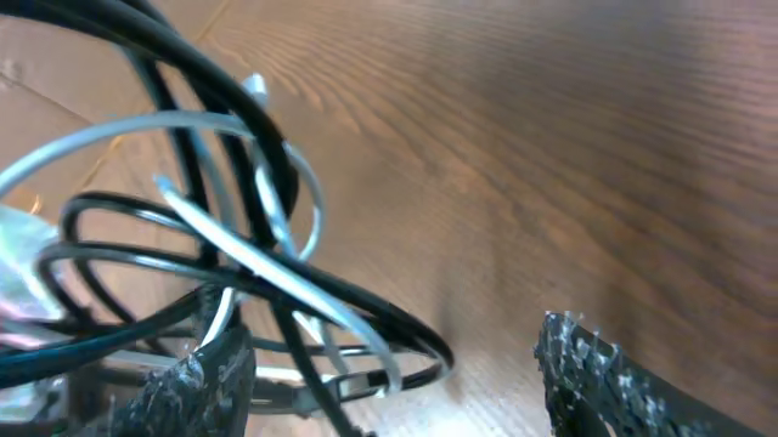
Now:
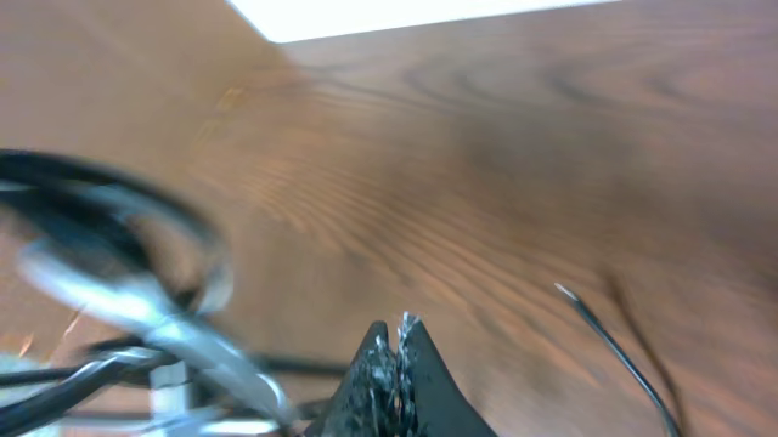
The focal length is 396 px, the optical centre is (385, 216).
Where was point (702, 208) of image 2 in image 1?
out of view
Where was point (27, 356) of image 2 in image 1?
[41, 216]
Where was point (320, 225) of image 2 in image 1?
[339, 100]
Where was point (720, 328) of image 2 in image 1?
out of view
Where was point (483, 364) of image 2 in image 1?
[515, 273]
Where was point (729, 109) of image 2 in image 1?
out of view
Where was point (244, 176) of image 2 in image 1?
[263, 46]
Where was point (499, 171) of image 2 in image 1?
[578, 39]
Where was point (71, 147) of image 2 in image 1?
out of view
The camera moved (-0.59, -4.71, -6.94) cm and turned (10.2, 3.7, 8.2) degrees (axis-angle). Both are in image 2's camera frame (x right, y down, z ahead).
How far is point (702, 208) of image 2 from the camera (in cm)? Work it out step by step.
Match in image 1: out of view, so can't triangulate
Depth by eye ~ 25.8 cm
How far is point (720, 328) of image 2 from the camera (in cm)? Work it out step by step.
Match in image 1: out of view, so can't triangulate
Depth by eye ~ 22.4 cm
